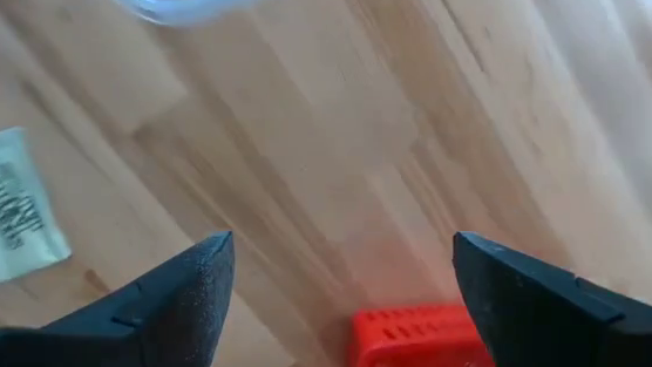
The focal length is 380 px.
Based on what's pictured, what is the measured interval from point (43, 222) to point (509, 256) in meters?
0.190

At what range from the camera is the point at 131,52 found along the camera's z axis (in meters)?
0.169

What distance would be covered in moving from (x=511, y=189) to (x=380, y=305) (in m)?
0.103

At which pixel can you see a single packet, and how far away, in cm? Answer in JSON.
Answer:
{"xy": [2, 208], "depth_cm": 16.4}

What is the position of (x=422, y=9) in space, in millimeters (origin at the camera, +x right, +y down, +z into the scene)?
(51, -91, 201)

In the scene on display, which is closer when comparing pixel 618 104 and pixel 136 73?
pixel 136 73

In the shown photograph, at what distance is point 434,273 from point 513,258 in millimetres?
140

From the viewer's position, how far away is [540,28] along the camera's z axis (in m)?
0.219

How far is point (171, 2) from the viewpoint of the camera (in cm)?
17.1

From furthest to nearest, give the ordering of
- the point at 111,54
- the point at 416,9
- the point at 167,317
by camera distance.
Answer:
the point at 416,9 → the point at 111,54 → the point at 167,317

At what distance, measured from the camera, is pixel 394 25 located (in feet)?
0.650

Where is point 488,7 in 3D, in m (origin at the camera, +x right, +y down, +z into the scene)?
(0.089, -0.096, 0.210)

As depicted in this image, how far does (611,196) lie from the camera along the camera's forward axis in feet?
0.807

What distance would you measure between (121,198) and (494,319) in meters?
0.163

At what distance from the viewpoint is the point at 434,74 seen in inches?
8.14

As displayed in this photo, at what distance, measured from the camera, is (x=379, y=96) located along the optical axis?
20.1cm

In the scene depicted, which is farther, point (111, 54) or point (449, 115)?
point (449, 115)

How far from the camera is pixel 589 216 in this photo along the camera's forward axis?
244 millimetres
